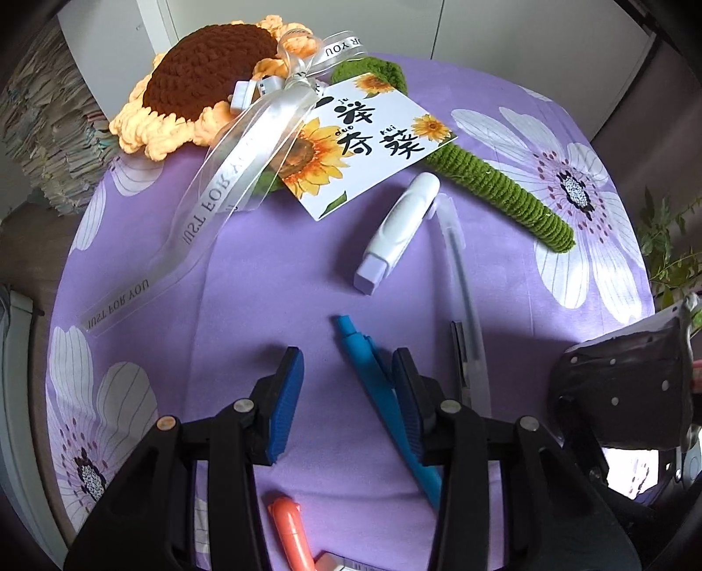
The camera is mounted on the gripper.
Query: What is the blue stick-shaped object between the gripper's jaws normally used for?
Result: Writing or drawing
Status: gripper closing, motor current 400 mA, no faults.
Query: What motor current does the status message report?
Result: The status message reports a motor current of 400 mA.
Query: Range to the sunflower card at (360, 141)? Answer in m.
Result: About 0.141m
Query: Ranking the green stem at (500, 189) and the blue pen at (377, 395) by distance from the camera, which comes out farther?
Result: The green stem
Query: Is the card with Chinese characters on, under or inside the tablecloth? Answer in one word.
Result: On
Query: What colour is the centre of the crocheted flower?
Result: Dark brown
